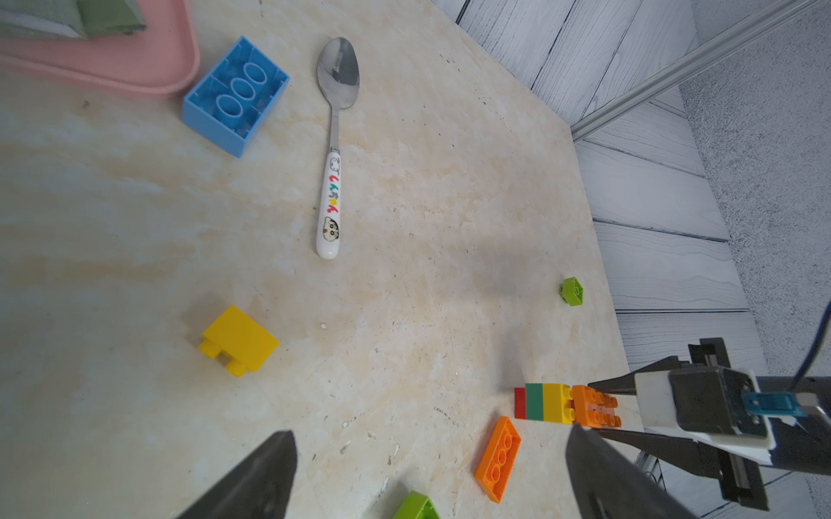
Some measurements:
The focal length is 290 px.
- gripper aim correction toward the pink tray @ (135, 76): left 0.16 metres, up 0.11 metres
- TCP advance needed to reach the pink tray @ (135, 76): 0.12 metres
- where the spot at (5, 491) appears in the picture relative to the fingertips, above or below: below
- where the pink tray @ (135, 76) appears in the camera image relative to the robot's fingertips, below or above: above
